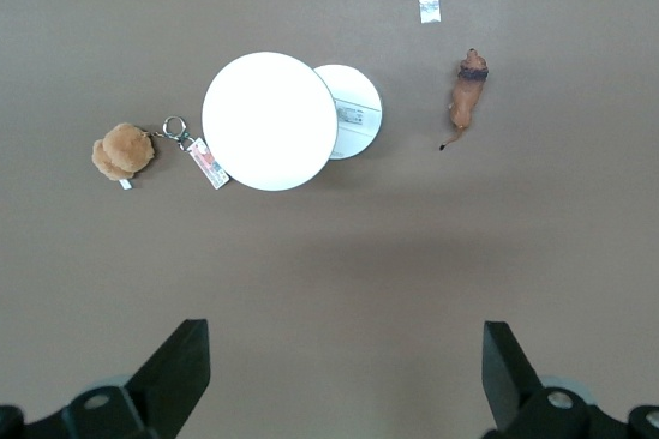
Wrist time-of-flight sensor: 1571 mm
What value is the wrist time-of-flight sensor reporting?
The wrist time-of-flight sensor reports 1571 mm.

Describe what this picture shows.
A fluffy brown keychain, two overlapping white discs and a small brown animal figurine lie on a plain grey-brown surface, with two dark gripper fingers at the bottom.

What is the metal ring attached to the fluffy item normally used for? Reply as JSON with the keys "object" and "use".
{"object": "key ring", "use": "holding keys or clipping a charm to a bag"}

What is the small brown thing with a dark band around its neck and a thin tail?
It is a small toy animal figurine, which looks like a lion.

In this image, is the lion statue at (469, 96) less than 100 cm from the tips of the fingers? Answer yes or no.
Yes

